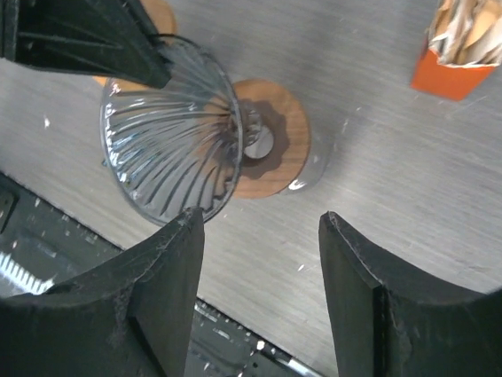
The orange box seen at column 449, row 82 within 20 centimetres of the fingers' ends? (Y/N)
N.

